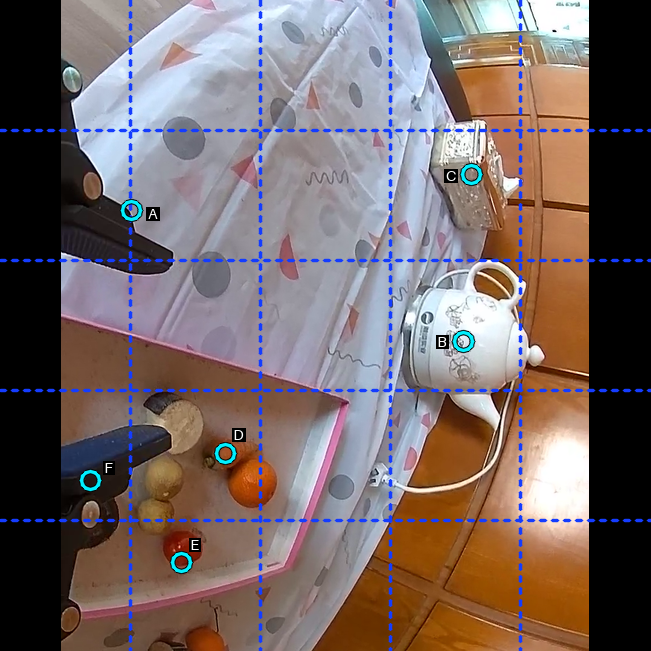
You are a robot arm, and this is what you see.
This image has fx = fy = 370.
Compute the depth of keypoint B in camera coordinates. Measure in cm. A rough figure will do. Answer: 46 cm
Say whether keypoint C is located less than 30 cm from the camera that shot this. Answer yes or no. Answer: no
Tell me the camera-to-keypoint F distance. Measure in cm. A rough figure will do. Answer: 7 cm
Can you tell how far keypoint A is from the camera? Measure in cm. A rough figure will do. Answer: 19 cm
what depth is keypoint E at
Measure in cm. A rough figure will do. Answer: 22 cm
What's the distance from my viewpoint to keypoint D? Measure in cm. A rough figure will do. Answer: 24 cm
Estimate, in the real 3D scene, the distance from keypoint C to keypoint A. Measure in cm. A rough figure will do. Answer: 51 cm
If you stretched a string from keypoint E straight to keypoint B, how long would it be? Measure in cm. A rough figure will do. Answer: 41 cm
